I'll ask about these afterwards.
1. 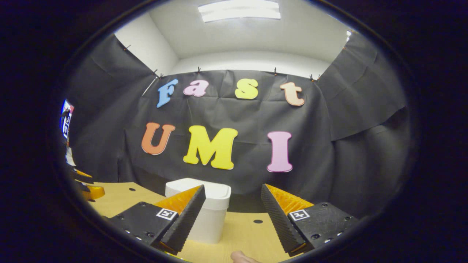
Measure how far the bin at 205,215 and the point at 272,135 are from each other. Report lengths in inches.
~24.9 inches
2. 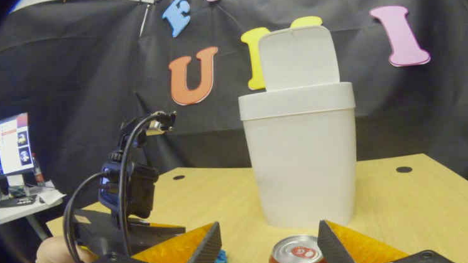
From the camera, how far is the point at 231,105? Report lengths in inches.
~33.1 inches
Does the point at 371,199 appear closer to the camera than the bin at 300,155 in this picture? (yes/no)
no
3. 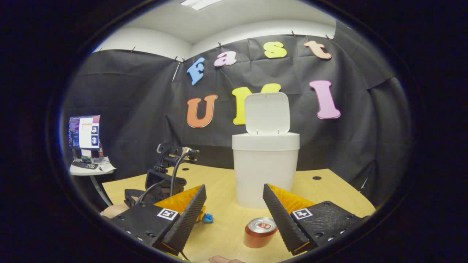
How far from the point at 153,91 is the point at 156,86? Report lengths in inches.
~2.8 inches
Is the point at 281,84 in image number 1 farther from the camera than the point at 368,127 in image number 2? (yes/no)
yes
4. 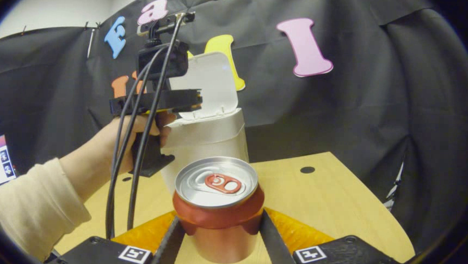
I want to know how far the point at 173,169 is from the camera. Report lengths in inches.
~13.6 inches
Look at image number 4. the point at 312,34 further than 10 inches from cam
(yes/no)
yes
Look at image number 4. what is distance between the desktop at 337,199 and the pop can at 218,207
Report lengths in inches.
~16.9 inches
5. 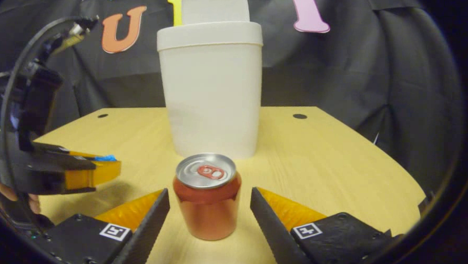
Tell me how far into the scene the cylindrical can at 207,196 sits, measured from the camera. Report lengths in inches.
~5.0 inches
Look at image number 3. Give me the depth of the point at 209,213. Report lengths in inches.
~12.1 inches
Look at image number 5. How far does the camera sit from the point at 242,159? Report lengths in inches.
~13.7 inches
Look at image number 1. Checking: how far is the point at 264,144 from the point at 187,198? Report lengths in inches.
~26.0 inches
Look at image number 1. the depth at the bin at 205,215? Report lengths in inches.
~9.5 inches
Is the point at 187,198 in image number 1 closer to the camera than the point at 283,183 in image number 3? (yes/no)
yes
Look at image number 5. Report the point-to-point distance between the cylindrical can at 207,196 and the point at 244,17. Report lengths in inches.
~18.5 inches
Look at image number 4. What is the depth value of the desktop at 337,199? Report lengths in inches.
~14.8 inches
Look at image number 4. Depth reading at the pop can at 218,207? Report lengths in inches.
~3.7 inches
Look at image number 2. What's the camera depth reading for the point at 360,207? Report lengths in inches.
~13.5 inches
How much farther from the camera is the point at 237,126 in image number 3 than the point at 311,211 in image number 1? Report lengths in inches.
28.9 inches
